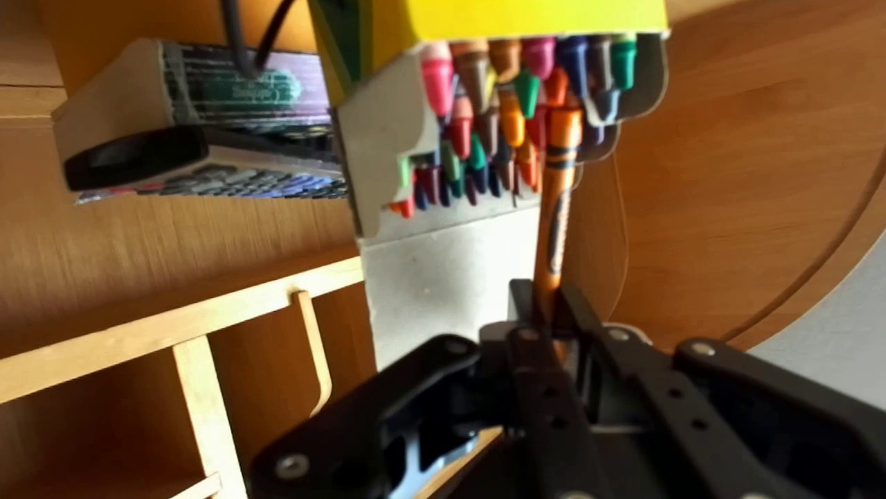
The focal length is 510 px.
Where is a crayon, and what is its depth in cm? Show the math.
Pixel: (468, 50)
Opposite edges: (468, 41), (479, 113)
Apparent size = √((479 − 468)² + (113 − 41)²) = 73 px
Actual size ≈ 1.4 cm
Distance from the camera = focal length × actual size / apparent size = 510 × 1.4 / 73 = 9.8 cm
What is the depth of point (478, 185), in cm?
14.5
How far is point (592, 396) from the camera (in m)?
0.126
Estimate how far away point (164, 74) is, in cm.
14.3
